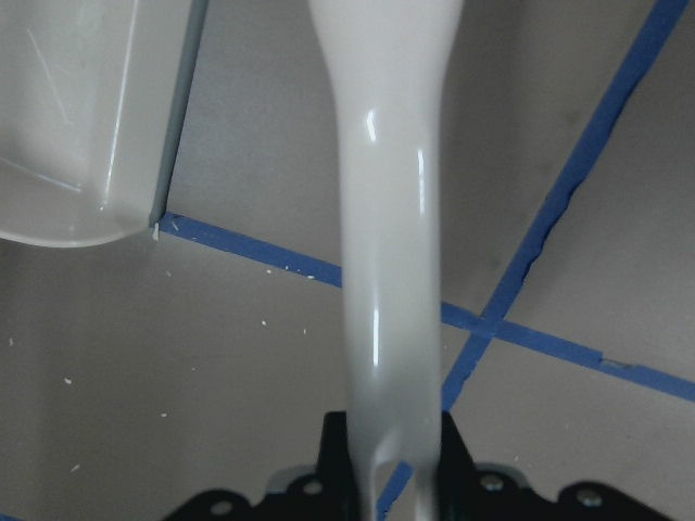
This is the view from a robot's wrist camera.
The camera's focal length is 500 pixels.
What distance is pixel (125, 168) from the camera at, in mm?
199 millimetres.
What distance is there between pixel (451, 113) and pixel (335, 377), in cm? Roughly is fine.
Roughly 13 centimetres.
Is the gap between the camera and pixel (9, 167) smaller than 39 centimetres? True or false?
true
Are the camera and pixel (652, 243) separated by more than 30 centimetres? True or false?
false
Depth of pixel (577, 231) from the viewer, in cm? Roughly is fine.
20 centimetres or so.
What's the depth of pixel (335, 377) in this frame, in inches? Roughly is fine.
The camera is 9 inches from pixel (335, 377).
